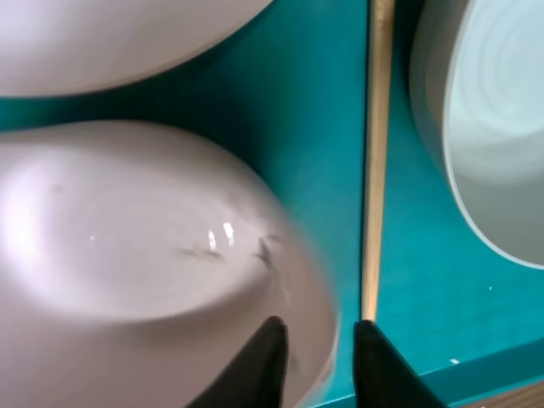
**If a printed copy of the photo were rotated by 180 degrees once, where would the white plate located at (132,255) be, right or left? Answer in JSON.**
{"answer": "right"}

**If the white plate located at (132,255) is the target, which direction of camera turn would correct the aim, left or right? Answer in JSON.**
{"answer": "left"}

